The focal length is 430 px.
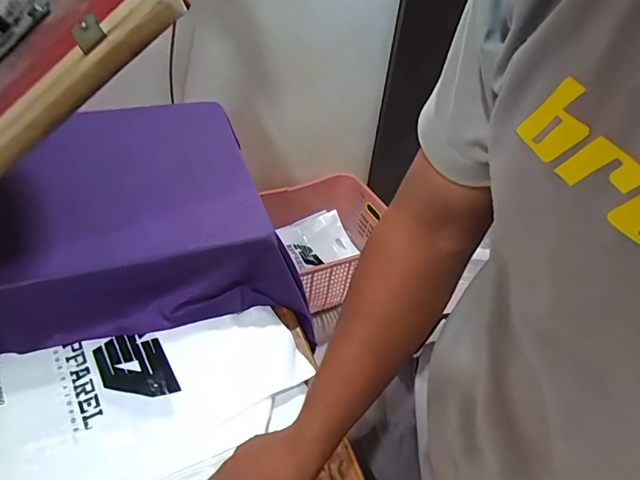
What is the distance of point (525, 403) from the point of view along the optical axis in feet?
0.780

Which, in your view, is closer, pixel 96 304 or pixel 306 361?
pixel 96 304

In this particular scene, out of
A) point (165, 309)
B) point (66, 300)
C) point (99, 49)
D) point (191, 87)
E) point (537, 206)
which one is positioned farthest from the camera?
point (191, 87)

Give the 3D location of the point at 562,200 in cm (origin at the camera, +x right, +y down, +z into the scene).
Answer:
(10.9, -1.8, 19.2)

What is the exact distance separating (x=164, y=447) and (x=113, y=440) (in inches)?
2.33

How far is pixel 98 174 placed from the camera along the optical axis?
0.571 meters

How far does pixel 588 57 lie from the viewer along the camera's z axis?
18.1 centimetres

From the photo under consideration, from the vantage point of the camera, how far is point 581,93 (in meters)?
0.183

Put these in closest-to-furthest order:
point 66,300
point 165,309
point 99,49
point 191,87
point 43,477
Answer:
1. point 99,49
2. point 43,477
3. point 66,300
4. point 165,309
5. point 191,87

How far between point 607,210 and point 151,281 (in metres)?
0.511

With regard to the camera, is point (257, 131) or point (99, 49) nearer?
point (99, 49)

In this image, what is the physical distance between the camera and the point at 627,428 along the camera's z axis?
0.183m

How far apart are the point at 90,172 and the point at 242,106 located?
3.681 feet

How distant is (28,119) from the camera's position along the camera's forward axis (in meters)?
0.373

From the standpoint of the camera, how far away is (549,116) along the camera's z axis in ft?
0.653

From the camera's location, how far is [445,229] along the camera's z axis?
0.358m

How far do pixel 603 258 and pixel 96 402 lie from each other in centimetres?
53.9

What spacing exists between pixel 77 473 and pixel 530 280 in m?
0.504

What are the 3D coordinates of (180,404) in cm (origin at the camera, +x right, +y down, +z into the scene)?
(-16.8, 19.8, 51.4)

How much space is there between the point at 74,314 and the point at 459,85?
1.656 feet

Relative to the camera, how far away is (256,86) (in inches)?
62.77

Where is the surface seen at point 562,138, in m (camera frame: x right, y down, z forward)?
(0.110, -0.046, 0.193)

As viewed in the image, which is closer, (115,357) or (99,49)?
(99,49)
